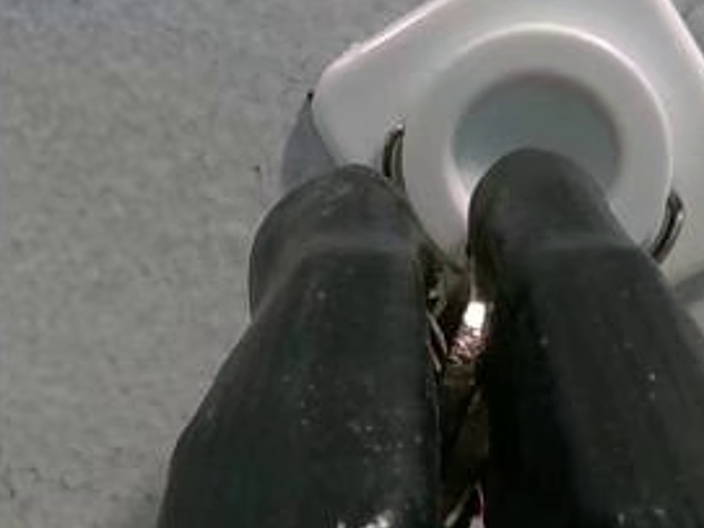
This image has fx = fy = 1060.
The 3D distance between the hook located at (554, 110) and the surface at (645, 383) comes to 5.1 centimetres.
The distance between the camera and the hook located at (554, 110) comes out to 11.0 centimetres.
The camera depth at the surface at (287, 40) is 12.1 centimetres.
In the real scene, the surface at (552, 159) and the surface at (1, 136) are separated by 7.0 centimetres, point to point.
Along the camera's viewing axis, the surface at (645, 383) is 6.5 centimetres out.
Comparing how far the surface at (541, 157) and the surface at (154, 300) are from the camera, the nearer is the surface at (541, 157).
